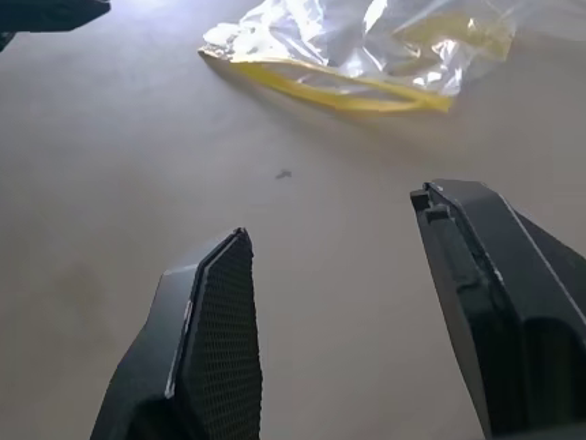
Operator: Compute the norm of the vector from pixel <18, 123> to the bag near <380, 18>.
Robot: ~26.3 cm
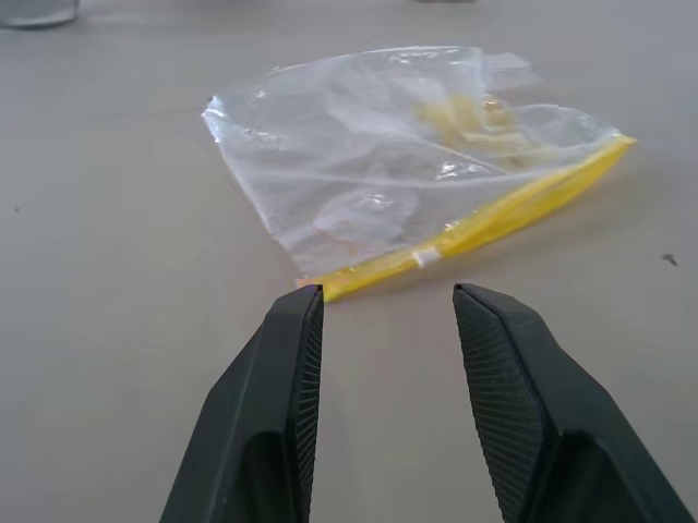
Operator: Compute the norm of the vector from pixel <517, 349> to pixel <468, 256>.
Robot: ~16.1 cm
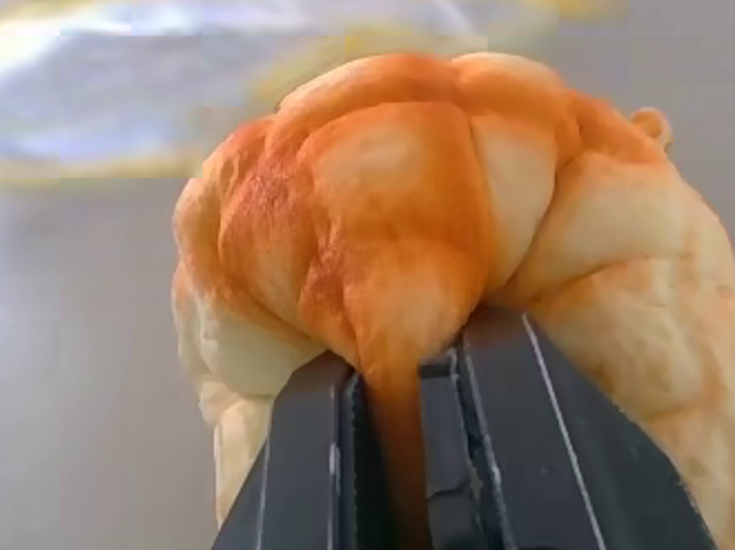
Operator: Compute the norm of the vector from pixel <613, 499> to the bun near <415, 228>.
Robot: ~3.4 cm
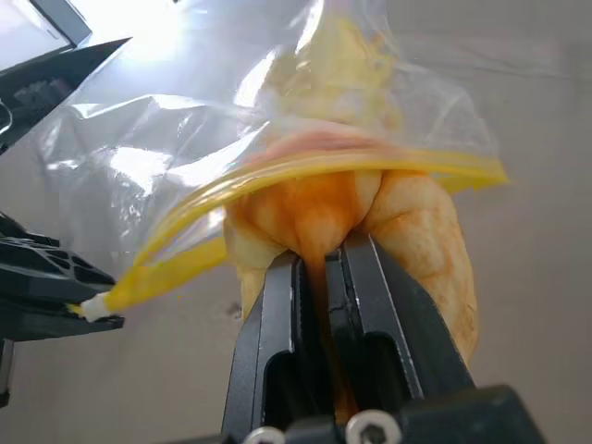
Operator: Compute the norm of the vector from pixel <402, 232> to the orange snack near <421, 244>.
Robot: ~0.6 cm
